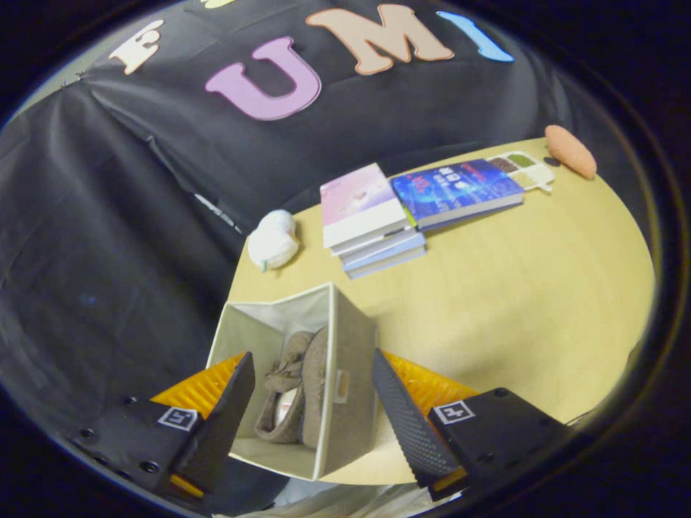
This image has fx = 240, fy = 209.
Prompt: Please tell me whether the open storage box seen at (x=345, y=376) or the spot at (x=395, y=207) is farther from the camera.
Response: the spot at (x=395, y=207)

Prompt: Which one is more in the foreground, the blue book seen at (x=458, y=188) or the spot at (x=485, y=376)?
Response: the spot at (x=485, y=376)

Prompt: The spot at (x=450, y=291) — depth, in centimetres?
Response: 37.1cm

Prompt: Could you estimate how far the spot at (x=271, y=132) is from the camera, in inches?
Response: 25.0in

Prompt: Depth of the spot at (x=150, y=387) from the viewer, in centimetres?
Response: 37.3cm

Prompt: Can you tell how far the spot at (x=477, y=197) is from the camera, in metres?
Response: 0.406m

